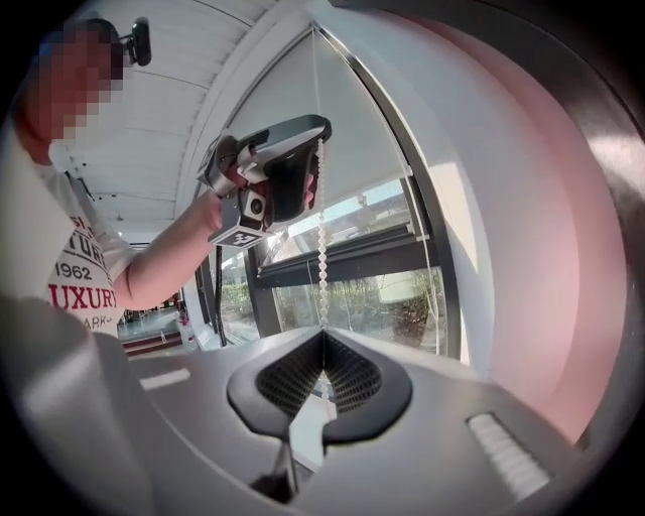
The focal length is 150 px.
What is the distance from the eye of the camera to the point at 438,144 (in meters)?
0.26

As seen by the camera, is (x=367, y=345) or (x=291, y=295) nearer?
(x=367, y=345)

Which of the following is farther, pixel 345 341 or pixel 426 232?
pixel 426 232

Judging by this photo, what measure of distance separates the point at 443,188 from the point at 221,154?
1.348 feet

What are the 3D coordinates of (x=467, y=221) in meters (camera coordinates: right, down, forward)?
(0.303, -0.076, 0.256)

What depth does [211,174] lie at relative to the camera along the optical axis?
13.3 centimetres

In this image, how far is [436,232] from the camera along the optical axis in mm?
301

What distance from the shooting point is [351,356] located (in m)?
0.08

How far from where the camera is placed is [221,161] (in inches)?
5.28

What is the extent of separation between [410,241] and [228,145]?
0.41m

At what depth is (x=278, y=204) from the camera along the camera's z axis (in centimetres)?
17.9

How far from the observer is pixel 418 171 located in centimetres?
30.6

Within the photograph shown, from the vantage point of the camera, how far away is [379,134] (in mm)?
328

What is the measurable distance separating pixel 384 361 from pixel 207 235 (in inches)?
9.47

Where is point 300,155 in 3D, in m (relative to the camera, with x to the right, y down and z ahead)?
(-0.030, -0.114, 0.153)

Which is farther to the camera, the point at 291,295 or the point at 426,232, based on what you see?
the point at 291,295

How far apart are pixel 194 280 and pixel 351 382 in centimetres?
320.2
